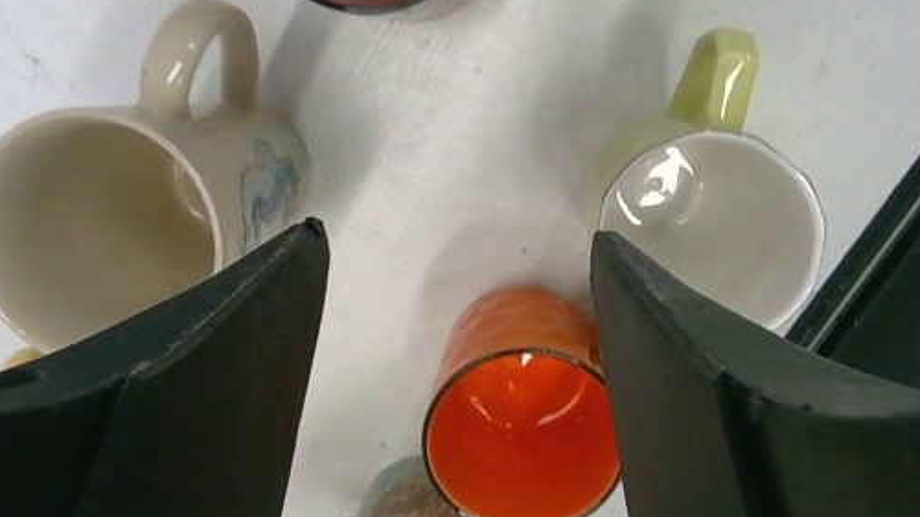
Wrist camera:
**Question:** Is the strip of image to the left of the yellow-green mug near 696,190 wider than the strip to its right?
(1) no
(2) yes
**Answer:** 2

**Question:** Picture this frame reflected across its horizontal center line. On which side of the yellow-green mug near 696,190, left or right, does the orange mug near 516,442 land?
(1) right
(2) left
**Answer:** 2

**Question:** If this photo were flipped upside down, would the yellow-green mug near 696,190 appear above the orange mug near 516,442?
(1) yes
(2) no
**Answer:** 2

